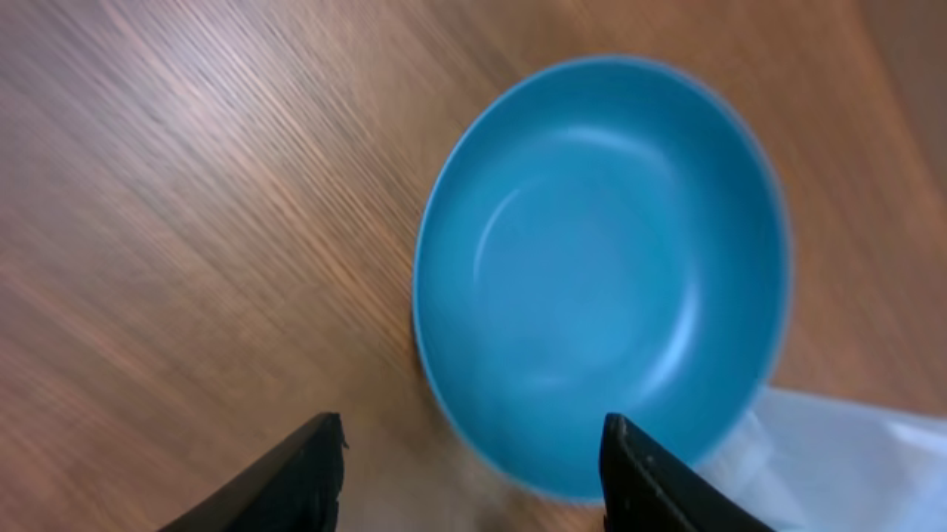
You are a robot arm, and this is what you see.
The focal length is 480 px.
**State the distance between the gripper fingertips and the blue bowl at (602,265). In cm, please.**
Approximately 19cm

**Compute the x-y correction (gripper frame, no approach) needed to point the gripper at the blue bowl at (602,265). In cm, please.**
Right: 7cm and down: 4cm

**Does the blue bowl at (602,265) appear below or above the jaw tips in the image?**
Above

